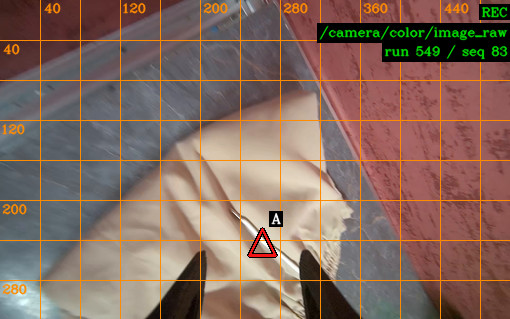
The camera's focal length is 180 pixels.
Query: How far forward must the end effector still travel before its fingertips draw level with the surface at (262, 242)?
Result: 8.5 cm
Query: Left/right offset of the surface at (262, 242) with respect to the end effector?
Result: 1.3 cm to the right
